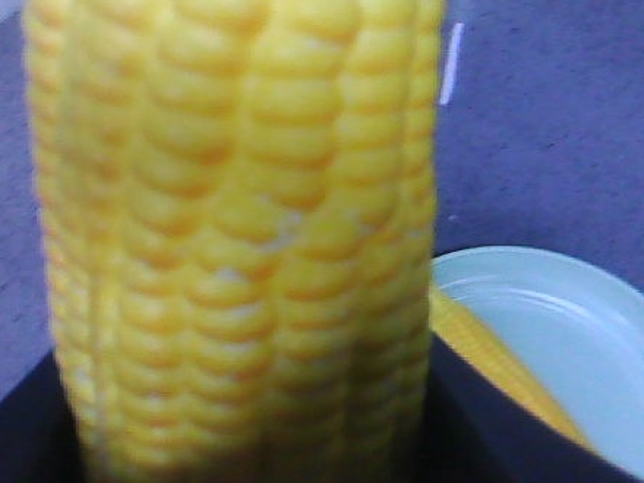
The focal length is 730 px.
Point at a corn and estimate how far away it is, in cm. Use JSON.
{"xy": [233, 18], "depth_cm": 6.8}
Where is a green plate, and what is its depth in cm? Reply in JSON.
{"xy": [611, 354], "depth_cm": 40.0}
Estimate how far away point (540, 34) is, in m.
0.489
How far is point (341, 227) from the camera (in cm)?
7.6
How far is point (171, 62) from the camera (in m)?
0.069
